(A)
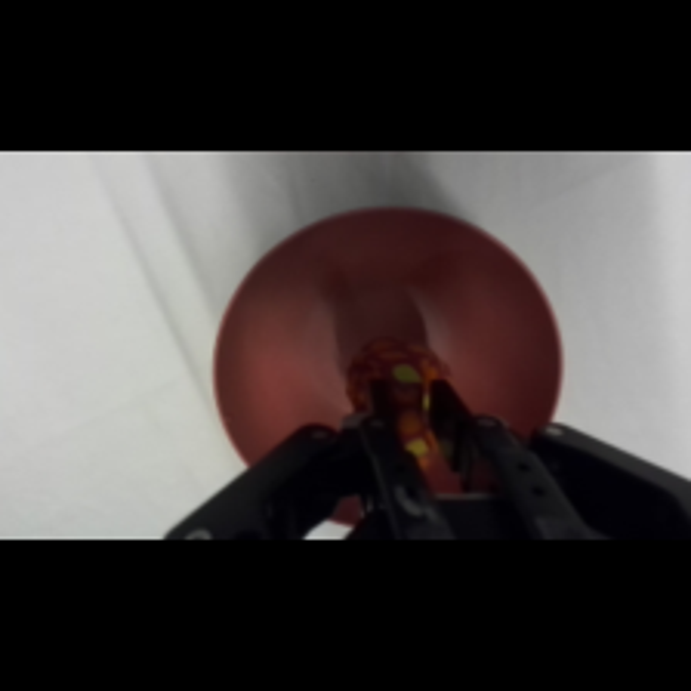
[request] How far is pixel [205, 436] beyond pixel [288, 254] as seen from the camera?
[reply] roughly 0.081 m
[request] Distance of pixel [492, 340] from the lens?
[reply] roughly 0.220 m
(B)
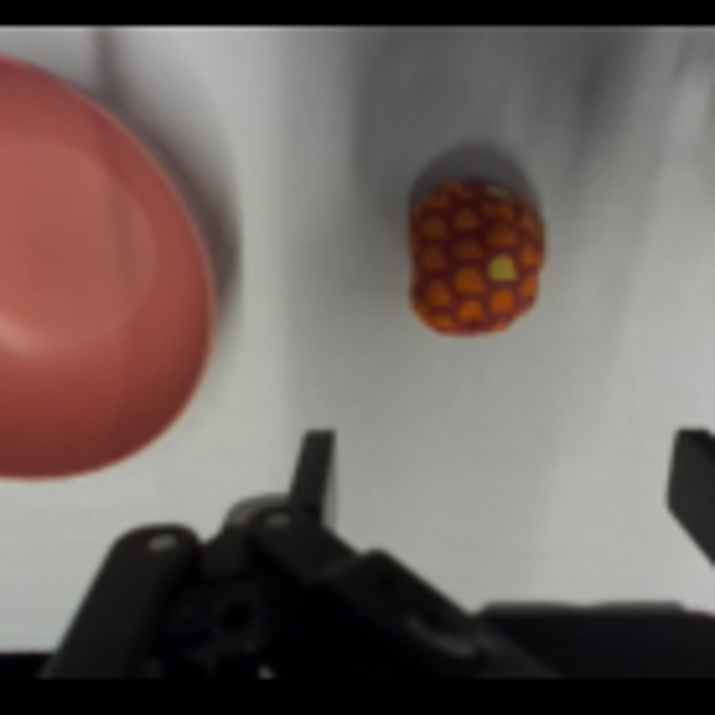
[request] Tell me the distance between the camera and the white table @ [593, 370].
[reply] roughly 0.317 m
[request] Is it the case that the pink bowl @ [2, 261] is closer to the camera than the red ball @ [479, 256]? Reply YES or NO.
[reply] NO
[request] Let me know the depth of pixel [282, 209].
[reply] roughly 0.288 m
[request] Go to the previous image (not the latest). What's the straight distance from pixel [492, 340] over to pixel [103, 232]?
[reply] roughly 0.244 m
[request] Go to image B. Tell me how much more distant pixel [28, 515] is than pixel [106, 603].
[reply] roughly 0.273 m
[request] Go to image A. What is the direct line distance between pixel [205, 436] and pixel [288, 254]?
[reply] roughly 0.154 m
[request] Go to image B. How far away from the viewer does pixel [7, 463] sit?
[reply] roughly 0.286 m
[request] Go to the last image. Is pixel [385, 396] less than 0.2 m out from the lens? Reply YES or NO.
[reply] NO
